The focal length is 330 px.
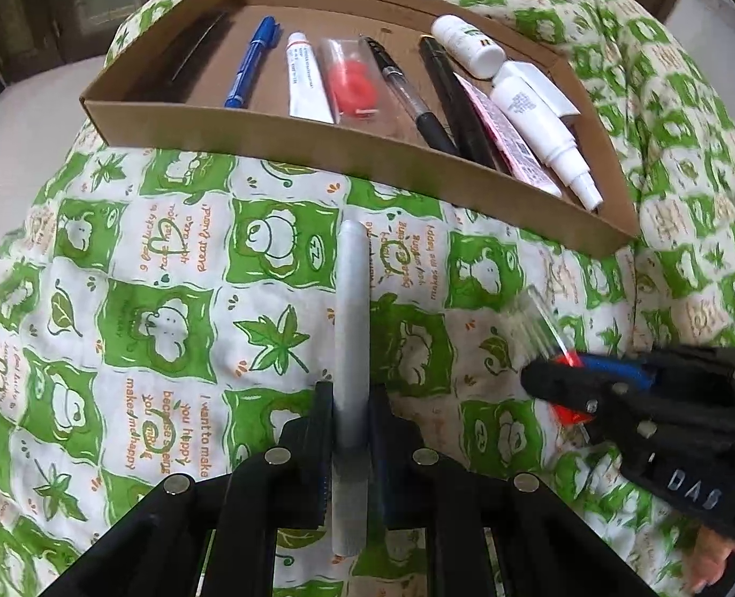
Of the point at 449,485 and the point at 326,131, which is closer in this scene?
the point at 449,485

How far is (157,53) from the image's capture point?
12.6cm

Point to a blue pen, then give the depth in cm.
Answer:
(251, 61), 14.6 cm

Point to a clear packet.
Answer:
(353, 82)

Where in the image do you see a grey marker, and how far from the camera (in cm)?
(353,312), 11.4 cm

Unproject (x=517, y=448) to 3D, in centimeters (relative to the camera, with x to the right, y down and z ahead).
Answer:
(6.6, 6.4, 12.1)

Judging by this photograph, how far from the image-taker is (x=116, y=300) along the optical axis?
0.10m

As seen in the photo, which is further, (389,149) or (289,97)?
(289,97)

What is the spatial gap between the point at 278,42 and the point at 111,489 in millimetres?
265

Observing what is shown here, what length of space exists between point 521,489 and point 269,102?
0.634 ft

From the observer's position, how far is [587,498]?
107 millimetres

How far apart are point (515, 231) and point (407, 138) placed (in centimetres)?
7.4

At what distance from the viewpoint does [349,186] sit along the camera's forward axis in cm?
13.9

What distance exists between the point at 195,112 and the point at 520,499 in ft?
0.54

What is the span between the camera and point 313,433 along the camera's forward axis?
0.286ft

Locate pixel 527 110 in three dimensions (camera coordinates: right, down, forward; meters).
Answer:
(0.101, -0.116, 0.162)

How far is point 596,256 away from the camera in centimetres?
17.0

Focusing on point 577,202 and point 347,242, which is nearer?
point 347,242

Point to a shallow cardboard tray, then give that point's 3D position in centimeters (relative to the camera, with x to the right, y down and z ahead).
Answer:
(299, 138), at (-2.6, -6.4, 11.9)

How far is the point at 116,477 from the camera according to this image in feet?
0.25

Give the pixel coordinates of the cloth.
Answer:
[165,312]

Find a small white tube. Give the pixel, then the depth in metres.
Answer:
(307,80), 0.145 metres

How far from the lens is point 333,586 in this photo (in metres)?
0.09
